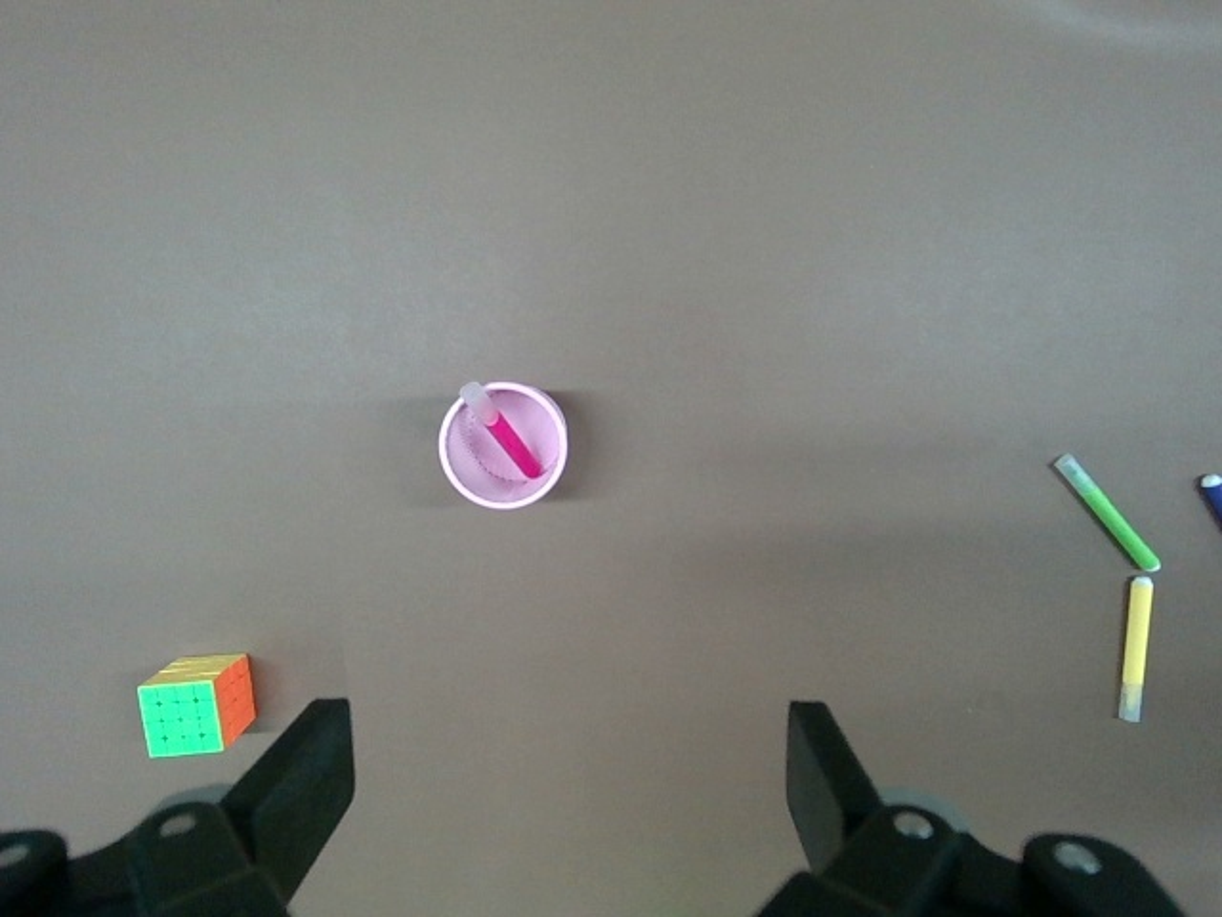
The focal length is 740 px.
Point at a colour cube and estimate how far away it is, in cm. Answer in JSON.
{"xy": [195, 703], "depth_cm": 57.8}
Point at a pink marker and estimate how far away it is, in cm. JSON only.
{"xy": [514, 446], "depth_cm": 56.7}
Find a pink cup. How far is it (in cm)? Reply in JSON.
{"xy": [545, 488], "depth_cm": 52.7}
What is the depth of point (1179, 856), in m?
0.69
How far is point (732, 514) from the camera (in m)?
0.63
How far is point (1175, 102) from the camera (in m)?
0.60
